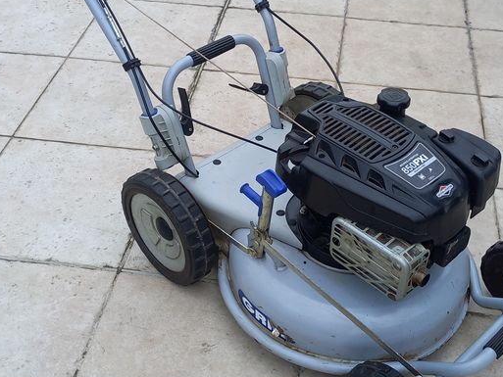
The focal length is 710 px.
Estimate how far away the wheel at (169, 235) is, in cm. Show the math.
Opposite edges: (134, 174), (203, 278)
Real size ~ 28.1 cm
Size in pixels = sqrt((203 - 134)**2 + (278 - 174)**2) = 125 px
Depth = focal length * real size / size in pixels = 710 * 28.1 / 125 = 159.6 cm
